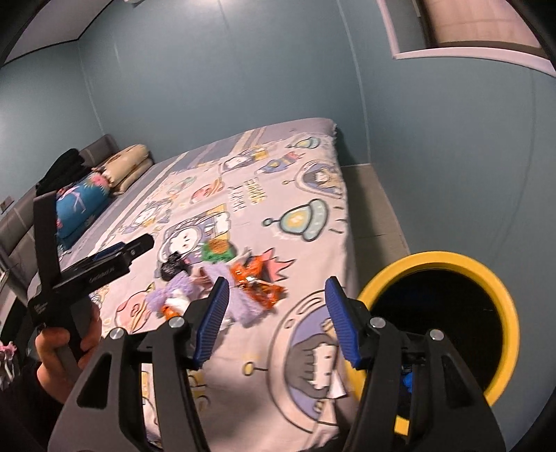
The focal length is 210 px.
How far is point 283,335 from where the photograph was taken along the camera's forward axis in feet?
1.020

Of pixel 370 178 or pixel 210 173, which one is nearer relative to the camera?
pixel 210 173

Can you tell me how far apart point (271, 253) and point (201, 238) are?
0.247 meters

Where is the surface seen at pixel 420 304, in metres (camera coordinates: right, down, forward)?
(0.250, 0.136, 0.292)

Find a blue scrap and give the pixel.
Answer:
(406, 379)

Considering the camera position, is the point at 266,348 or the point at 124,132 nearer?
the point at 266,348

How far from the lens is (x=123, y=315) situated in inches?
16.58

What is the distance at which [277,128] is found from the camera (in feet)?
4.661

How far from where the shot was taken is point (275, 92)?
141.1 centimetres

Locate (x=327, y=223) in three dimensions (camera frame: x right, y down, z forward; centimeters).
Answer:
(12.2, -0.7, 50.5)

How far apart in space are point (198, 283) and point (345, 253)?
31.7 centimetres

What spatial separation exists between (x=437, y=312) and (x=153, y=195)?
1329mm

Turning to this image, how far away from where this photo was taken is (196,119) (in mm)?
1621

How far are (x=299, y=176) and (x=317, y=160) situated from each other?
13.9 centimetres

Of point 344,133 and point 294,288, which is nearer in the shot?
point 294,288

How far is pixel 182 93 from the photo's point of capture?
146.7 centimetres

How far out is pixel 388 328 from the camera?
0.253ft

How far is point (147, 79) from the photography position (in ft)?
4.461
